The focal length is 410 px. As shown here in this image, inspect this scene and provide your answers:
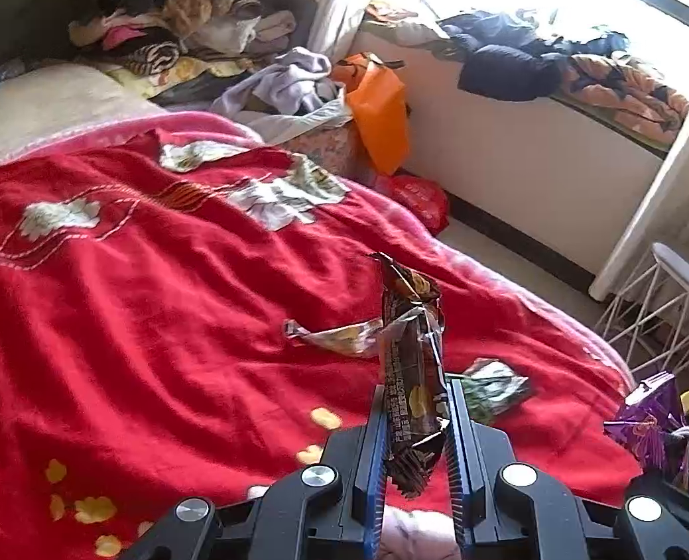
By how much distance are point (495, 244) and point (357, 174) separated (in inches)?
24.76

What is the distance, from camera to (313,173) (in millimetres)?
519

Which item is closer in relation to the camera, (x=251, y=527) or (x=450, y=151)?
(x=251, y=527)

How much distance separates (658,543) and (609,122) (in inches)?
60.11

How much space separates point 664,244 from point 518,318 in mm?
980

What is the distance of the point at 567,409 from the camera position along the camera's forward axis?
0.284 m

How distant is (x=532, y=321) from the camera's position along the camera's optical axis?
37.1cm

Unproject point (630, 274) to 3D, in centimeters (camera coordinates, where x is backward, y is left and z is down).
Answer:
(-108.7, -91.8, -3.1)

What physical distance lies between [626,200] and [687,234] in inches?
10.41

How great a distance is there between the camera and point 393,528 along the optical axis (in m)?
0.183

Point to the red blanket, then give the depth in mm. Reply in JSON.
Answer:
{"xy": [114, 292], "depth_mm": 281}

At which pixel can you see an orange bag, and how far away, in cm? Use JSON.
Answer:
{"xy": [378, 105], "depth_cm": 138.3}

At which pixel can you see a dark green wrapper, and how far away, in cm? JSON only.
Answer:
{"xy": [494, 388], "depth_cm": 27.1}

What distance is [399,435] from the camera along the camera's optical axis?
10.1 cm

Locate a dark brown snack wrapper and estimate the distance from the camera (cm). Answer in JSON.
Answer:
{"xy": [408, 371], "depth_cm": 11.2}

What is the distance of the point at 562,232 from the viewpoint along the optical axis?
1430 mm

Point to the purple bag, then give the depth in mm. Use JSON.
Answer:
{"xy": [654, 424], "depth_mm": 135}

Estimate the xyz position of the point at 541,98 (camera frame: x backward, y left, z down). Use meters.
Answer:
(-1.269, -0.693, -0.685)

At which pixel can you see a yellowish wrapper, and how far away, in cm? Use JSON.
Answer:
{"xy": [339, 337], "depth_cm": 28.8}

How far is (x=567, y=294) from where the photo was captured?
1.406m

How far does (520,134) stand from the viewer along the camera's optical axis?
1.381 m

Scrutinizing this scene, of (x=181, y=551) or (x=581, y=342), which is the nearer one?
(x=181, y=551)
